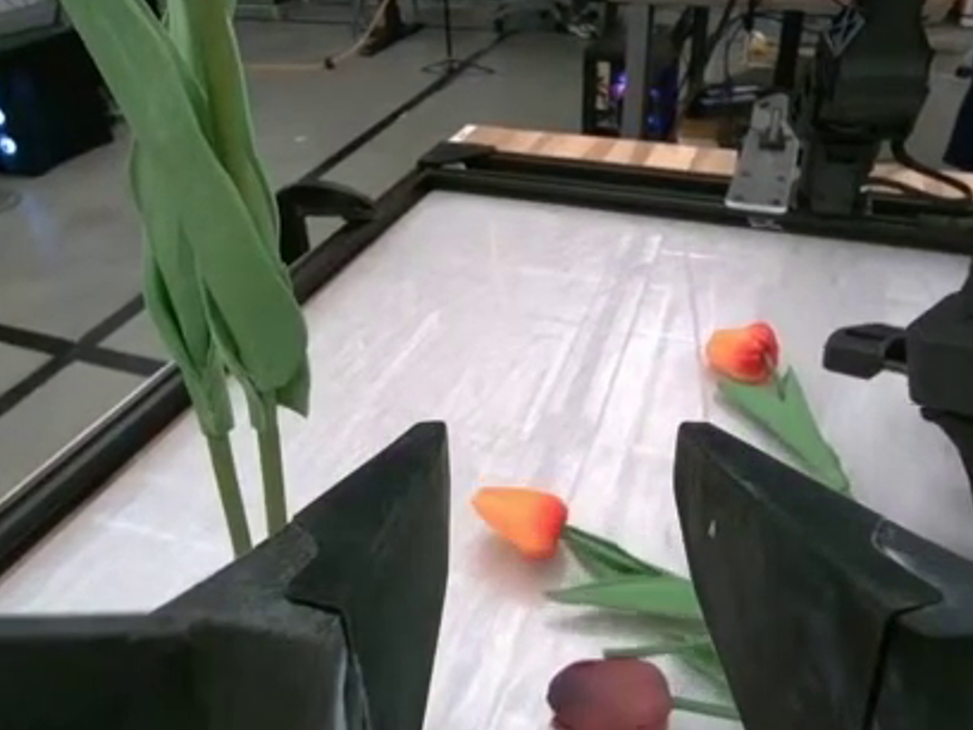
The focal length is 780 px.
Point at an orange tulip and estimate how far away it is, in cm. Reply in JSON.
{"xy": [523, 511], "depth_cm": 36.5}
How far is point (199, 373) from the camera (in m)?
0.17
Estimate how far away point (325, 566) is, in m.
0.07
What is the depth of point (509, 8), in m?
4.69
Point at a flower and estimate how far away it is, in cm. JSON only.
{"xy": [609, 693], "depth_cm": 28.4}
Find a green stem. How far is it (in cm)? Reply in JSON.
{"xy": [270, 478], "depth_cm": 16.2}
